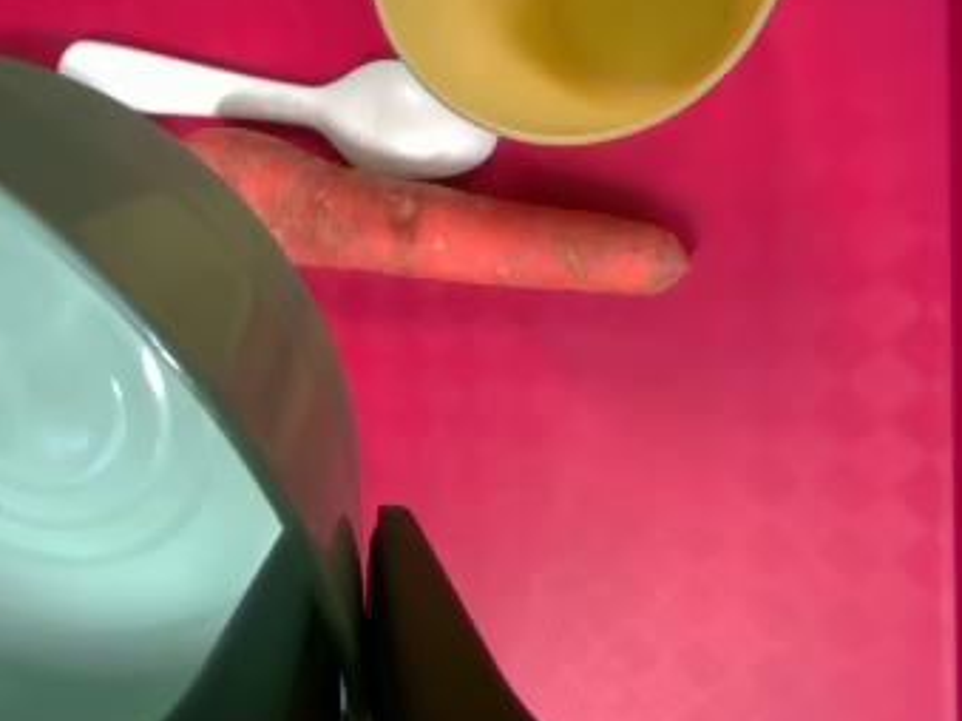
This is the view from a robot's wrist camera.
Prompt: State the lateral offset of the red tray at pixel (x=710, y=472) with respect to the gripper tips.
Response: 91 millimeters to the right to line up with the red tray at pixel (x=710, y=472).

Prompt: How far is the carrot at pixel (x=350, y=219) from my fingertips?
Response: Something like 154 millimeters.

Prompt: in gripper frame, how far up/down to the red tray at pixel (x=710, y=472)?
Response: For the arm to point straight at the red tray at pixel (x=710, y=472), its up/down shift in the gripper's frame is 90 millimeters down.

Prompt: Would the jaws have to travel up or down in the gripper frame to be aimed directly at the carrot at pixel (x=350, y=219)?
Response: In the end effector's frame, the vertical direction toward the carrot at pixel (x=350, y=219) is down.

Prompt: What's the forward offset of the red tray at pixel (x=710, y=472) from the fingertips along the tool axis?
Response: Something like 115 millimeters.

